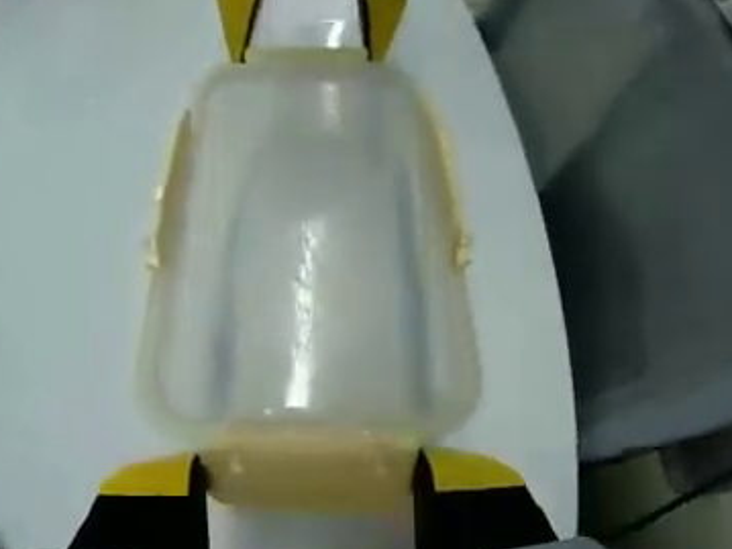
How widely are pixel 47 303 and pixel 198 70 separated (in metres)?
0.236

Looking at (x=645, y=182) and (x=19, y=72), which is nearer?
(x=645, y=182)

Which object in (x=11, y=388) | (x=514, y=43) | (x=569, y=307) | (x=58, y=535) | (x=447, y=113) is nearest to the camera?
(x=58, y=535)

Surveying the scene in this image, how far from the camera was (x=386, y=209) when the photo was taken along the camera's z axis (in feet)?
0.710

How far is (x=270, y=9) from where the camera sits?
1.271 ft

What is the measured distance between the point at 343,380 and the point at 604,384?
0.157m

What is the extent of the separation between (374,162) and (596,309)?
169 millimetres

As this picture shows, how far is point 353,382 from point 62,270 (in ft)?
0.660

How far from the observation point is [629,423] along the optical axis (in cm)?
19.9

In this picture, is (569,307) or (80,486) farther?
(569,307)

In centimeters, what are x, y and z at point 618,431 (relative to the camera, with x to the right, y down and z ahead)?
(14.6, 8.9, 20.4)

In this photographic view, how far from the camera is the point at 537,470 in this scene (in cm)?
20.7

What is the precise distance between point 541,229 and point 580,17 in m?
0.194

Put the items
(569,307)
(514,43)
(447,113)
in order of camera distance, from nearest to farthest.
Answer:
(569,307) < (447,113) < (514,43)

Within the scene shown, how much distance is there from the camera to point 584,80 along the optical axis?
0.291 meters

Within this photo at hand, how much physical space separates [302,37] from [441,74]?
13.4 centimetres

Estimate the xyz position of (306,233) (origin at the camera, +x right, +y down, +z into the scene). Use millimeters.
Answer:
(-29, -20, 211)

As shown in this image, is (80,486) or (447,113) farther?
(447,113)

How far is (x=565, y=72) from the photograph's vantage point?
0.310 meters

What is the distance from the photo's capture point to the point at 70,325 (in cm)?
21.6

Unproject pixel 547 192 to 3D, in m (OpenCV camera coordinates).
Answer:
(0.147, -0.063, 0.321)

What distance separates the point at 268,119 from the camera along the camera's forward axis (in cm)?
21.4

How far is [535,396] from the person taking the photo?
22.6cm
